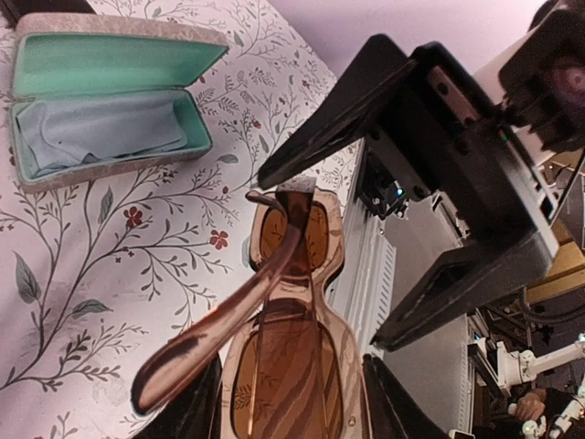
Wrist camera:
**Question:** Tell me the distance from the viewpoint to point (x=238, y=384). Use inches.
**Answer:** 3.1 in

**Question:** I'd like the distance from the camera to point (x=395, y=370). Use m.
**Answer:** 0.358 m

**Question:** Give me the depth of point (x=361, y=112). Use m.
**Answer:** 0.123 m

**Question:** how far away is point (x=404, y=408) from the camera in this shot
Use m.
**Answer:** 0.063 m

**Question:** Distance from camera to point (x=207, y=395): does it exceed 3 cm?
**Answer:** yes

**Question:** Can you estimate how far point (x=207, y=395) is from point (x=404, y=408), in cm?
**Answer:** 5.2 cm

